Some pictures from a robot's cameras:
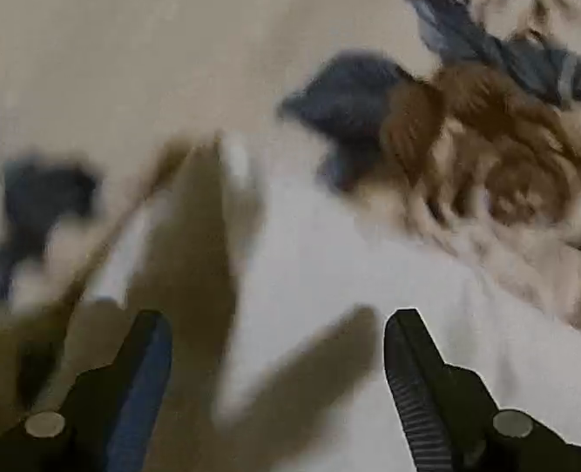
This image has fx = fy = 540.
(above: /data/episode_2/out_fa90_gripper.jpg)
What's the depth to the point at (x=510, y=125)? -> 21.0 centimetres
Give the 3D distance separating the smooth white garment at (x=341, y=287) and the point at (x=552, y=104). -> 14.9 centimetres
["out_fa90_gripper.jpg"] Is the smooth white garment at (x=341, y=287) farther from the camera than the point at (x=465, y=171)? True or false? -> False
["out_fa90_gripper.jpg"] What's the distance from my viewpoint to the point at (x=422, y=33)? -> 19.0 centimetres
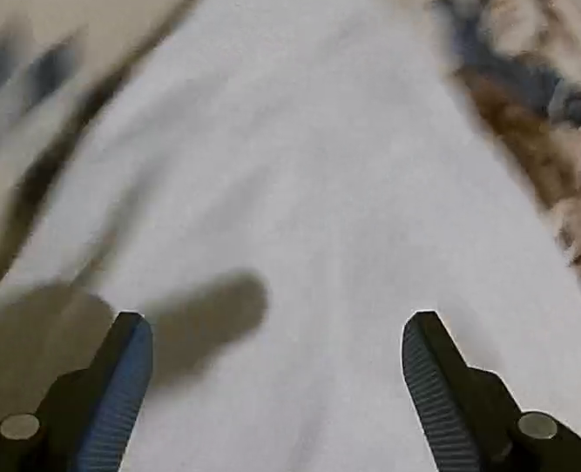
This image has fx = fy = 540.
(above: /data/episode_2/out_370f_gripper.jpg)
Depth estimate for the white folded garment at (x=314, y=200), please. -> 19.3 centimetres
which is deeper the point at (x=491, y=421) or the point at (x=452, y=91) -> The point at (x=452, y=91)
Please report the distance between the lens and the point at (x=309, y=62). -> 18.8 centimetres
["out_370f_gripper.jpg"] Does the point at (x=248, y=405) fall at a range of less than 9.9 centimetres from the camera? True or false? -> False
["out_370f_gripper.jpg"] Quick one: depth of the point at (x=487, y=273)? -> 23.8 centimetres
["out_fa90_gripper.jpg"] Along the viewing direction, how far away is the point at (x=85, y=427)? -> 7.9 centimetres
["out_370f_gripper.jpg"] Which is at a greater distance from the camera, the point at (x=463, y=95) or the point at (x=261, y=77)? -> The point at (x=463, y=95)
